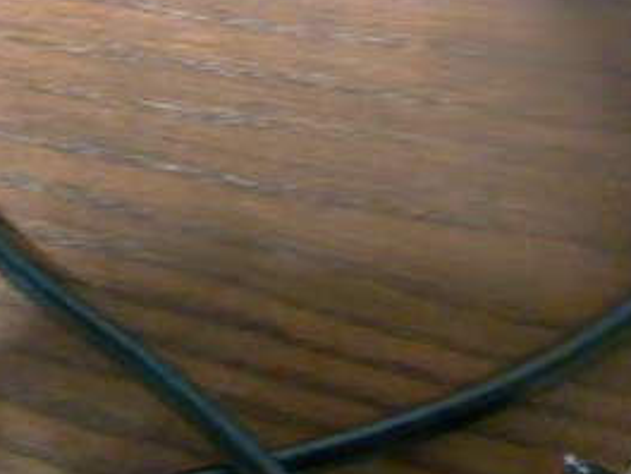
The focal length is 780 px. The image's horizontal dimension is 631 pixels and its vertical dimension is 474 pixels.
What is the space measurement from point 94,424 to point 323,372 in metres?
0.033

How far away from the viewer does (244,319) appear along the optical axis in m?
0.110

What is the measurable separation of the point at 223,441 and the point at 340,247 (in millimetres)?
32

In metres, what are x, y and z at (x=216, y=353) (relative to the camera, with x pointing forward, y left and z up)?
(0.109, 0.014, -0.016)

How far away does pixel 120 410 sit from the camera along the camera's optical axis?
107 mm

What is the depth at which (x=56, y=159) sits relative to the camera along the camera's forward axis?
0.375 ft

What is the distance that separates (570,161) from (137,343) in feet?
0.210

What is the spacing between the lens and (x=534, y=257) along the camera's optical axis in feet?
0.370

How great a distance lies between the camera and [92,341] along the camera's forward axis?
109 mm

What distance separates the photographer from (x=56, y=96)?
0.381 feet

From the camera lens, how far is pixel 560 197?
4.50 inches

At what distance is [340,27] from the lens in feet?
0.389

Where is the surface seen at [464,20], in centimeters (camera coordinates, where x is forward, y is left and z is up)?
(11.9, -2.0, 3.1)

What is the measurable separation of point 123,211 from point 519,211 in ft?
0.181

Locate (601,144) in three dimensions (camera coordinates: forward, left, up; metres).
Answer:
(0.116, -0.037, 0.012)

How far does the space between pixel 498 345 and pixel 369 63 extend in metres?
0.043

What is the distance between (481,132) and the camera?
116 millimetres
